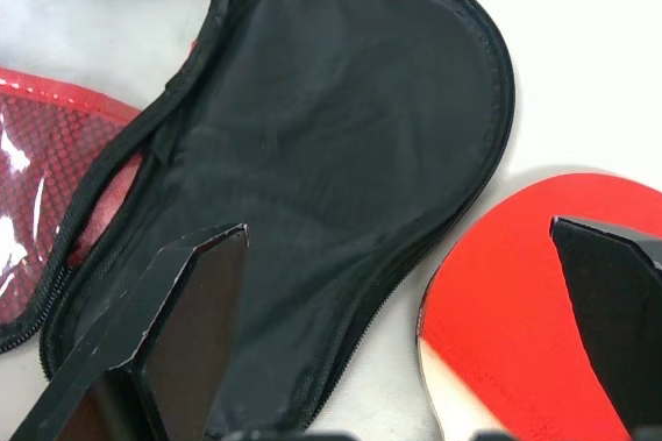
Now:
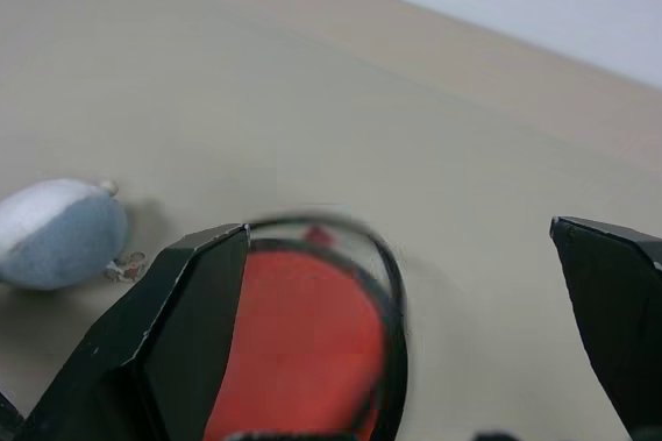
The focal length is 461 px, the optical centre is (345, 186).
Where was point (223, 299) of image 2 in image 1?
on the gripper
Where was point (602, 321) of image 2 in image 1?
on the gripper
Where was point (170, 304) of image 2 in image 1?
on the gripper
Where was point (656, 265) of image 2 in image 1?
on the gripper
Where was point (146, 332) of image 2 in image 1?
on the gripper
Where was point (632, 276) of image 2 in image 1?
on the gripper
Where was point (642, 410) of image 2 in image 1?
on the gripper
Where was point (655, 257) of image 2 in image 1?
on the gripper
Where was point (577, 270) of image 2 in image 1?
on the gripper
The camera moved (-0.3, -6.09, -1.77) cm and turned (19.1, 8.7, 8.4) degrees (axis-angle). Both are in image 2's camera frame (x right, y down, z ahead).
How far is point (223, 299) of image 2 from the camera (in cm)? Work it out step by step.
In image 1: it moves with the camera, so can't triangulate
Estimated depth ≈ 8.5 cm
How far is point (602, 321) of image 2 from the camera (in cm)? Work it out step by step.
In image 1: it moves with the camera, so can't triangulate
Estimated depth ≈ 8.3 cm
